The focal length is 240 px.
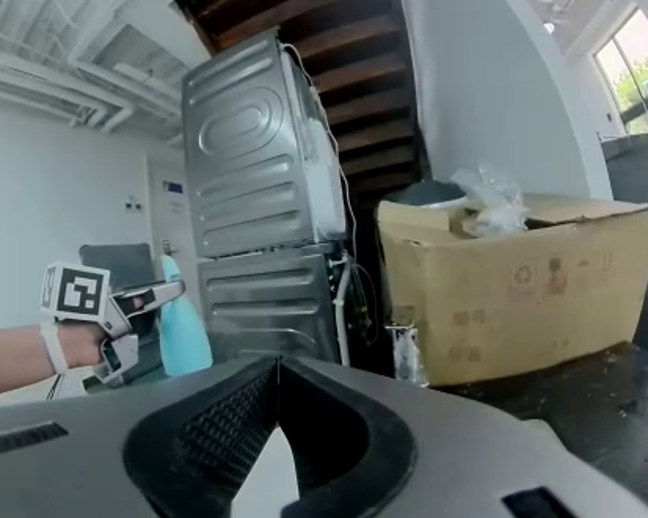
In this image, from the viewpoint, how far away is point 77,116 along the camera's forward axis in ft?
3.59

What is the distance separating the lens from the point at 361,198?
2.43 metres

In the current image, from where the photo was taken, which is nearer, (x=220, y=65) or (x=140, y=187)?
(x=220, y=65)

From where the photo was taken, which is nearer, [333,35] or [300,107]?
[300,107]

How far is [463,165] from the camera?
137.9 cm

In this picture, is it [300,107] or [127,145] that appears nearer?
[300,107]

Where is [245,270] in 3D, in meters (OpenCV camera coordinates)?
(-0.259, 0.042, 0.760)

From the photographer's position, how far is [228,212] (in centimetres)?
75.3

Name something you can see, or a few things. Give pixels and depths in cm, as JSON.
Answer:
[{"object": "bottle", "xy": [181, 330], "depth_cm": 32.7}]

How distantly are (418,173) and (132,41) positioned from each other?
8.799ft

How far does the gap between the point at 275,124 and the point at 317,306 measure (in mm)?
595

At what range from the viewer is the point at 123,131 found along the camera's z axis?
1596 mm

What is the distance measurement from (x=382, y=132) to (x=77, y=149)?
2615 millimetres

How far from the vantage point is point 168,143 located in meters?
2.15

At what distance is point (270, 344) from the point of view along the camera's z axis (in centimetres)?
77.1

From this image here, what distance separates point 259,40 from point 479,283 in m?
1.02

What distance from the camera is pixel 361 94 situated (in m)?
1.60

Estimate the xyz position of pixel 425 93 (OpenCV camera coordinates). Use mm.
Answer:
(841, -1256, 1563)
